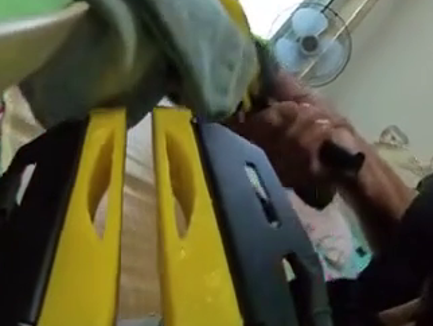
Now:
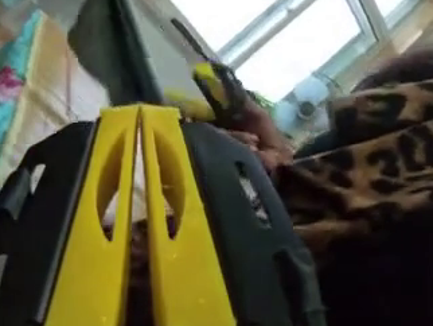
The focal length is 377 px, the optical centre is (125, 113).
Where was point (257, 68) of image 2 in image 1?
[250, 6]
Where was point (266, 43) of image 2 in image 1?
out of view
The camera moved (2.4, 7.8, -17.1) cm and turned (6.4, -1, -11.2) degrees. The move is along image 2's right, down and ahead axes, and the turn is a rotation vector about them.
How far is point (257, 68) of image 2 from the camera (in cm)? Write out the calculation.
Same point in image 1: (250, 6)
Lens distortion: too large to triangulate
Estimated depth ≈ 305.3 cm
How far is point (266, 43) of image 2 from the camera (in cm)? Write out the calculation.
Same point in image 1: out of view, so can't triangulate
Estimated depth ≈ 291.5 cm
